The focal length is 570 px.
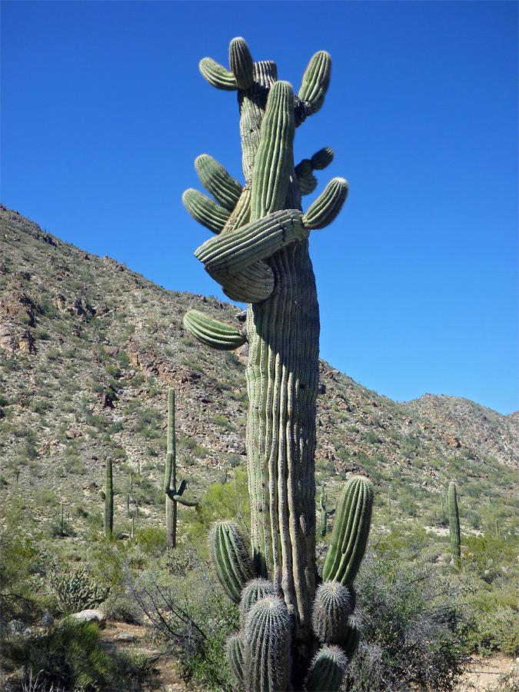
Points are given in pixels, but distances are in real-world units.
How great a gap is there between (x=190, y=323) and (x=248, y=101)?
7.63 ft

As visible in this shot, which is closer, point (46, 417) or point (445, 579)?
point (445, 579)

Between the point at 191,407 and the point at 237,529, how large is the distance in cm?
2348

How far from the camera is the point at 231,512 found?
46.0ft

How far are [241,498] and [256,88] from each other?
10.6 metres

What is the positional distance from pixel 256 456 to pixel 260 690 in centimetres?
166

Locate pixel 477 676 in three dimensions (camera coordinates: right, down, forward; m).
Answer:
(2.83, 4.29, 7.45)

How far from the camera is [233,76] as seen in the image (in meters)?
5.91

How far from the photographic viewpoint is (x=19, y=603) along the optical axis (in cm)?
746

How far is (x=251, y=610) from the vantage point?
4.12 metres

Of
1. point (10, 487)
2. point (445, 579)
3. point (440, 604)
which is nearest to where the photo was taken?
point (440, 604)

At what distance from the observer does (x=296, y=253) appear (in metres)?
5.21

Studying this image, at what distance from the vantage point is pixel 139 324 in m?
34.1

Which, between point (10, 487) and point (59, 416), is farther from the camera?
point (59, 416)

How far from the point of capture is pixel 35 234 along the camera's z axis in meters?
41.8

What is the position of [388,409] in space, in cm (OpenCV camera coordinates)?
(865, 425, 3838)

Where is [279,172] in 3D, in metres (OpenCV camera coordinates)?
(0.18, -1.53, 5.07)

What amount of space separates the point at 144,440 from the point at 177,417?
2320 millimetres

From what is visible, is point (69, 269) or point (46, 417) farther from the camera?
point (69, 269)

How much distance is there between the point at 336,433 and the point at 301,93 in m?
25.6

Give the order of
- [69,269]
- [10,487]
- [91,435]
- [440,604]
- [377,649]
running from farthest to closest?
[69,269]
[91,435]
[10,487]
[440,604]
[377,649]

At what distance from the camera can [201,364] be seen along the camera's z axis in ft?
104

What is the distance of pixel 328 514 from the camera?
1812 centimetres
